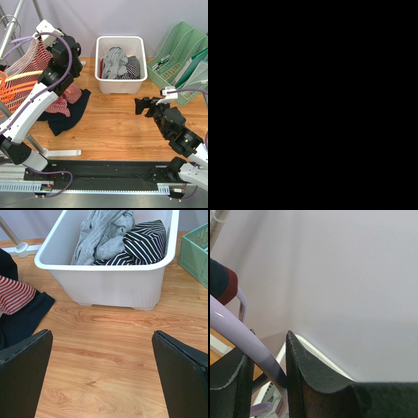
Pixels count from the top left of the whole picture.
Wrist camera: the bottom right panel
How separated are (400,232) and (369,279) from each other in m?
0.107

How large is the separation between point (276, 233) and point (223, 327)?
445 mm

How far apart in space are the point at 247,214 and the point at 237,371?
0.478m

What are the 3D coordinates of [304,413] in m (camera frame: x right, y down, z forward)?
(-0.003, 0.031, 0.071)

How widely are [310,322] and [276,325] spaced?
10.4 centimetres

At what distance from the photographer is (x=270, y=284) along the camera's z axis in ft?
1.854

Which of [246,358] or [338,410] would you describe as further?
[246,358]

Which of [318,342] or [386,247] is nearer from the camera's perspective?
[386,247]

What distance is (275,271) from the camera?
0.541m

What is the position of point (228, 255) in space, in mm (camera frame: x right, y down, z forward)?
(-217, -148, 542)

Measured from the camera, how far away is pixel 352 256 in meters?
0.490

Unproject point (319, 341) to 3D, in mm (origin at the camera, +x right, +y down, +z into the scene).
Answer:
(12, 75, 637)

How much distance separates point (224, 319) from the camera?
0.085 m

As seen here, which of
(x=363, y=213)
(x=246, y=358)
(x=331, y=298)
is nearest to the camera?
(x=246, y=358)

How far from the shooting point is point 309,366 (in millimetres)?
91

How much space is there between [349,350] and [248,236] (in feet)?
1.279

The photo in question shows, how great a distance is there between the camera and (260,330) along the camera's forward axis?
2.170 feet

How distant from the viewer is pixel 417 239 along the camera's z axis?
17.83 inches

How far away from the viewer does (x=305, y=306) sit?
582mm

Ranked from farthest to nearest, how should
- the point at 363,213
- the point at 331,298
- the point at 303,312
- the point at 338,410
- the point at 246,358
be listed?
the point at 303,312 > the point at 331,298 > the point at 363,213 > the point at 246,358 > the point at 338,410

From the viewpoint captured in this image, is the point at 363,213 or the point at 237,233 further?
the point at 237,233

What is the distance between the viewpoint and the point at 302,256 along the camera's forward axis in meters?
0.508

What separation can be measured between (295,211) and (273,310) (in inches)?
10.34
